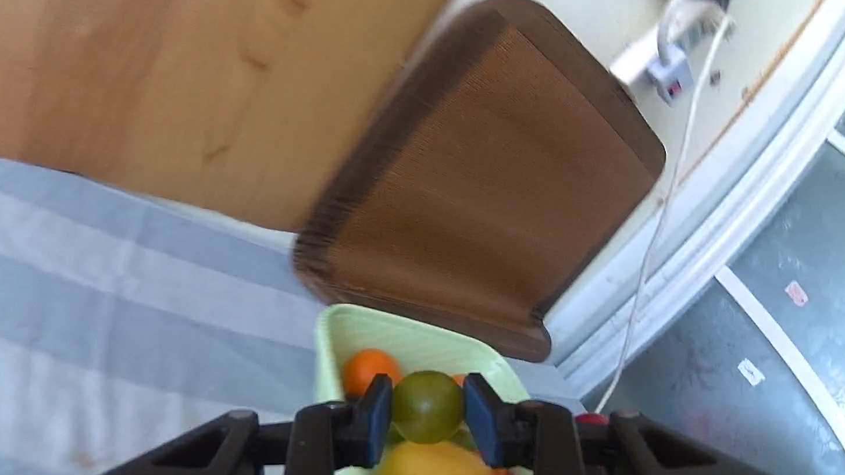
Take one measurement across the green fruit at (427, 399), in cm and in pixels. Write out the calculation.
Physical size ≈ 2.6 cm
Edges: (427, 371), (427, 443)
Apparent size = 443 - 371 = 72 px
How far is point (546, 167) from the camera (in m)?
0.423
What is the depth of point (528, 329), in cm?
57.8
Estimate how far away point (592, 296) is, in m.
0.632
